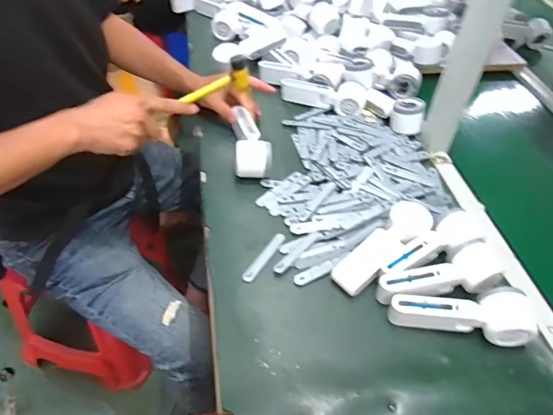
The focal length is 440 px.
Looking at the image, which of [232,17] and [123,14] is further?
[123,14]

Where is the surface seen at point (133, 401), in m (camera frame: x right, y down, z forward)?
(-0.383, 0.520, 1.176)

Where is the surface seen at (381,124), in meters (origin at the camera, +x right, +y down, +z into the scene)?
(0.203, -0.162, 0.848)

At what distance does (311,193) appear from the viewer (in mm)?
700

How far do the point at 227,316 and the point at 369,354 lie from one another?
180mm

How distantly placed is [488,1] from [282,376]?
0.59 metres

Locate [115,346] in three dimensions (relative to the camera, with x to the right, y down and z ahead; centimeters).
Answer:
(-43.1, 37.2, 117.0)

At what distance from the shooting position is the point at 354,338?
544mm

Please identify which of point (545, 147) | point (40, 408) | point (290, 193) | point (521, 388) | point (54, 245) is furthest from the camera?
point (40, 408)

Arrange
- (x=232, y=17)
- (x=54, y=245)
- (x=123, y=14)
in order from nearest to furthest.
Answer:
1. (x=54, y=245)
2. (x=232, y=17)
3. (x=123, y=14)

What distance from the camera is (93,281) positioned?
75.7cm

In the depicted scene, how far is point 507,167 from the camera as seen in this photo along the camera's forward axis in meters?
1.01

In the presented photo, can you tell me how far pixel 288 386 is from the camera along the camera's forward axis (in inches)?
19.61

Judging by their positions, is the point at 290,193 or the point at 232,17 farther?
the point at 232,17

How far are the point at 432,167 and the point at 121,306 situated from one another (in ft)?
1.92

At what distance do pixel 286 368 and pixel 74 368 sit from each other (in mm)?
883

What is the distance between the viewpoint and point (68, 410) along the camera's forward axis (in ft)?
3.77

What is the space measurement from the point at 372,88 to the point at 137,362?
0.94 metres

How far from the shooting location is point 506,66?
104.8 centimetres

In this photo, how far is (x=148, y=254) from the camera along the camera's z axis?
1.18 m

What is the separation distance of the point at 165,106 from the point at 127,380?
0.84m

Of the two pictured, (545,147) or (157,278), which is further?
(545,147)

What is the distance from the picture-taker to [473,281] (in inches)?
22.34
